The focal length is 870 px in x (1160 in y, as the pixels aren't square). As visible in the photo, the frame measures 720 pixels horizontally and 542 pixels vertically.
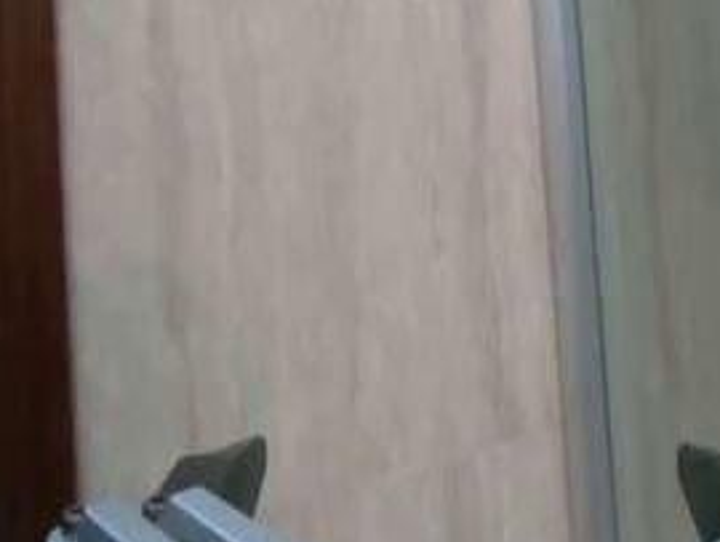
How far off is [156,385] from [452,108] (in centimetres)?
33.8

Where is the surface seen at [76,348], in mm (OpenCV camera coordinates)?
(-213, 43, 677)

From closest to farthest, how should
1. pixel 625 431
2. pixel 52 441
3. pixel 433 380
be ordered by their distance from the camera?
pixel 52 441 < pixel 433 380 < pixel 625 431

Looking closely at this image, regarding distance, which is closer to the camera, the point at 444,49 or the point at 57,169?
the point at 57,169

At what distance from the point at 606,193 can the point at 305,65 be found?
0.346 m

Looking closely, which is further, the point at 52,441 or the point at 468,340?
the point at 468,340

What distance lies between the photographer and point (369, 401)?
787 mm

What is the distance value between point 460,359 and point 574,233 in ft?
0.520

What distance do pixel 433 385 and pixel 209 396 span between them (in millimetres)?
212

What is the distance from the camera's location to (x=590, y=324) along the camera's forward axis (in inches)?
34.21

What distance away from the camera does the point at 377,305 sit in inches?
31.18

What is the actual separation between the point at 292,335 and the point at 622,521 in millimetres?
397

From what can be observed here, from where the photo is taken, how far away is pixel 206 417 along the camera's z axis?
721 millimetres

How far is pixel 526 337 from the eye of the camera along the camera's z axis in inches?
34.11

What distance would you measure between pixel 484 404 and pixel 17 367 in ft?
1.366

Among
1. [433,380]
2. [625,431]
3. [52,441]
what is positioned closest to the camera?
[52,441]

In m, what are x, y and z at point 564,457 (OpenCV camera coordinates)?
(0.209, 0.142, 0.880)

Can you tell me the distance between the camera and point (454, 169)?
834 millimetres

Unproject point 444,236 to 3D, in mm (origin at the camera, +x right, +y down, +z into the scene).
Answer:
(82, -25, 827)

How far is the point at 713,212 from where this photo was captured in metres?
0.998

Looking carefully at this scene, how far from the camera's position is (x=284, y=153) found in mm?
757

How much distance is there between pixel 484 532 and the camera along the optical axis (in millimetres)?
835

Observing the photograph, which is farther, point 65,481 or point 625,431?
point 625,431
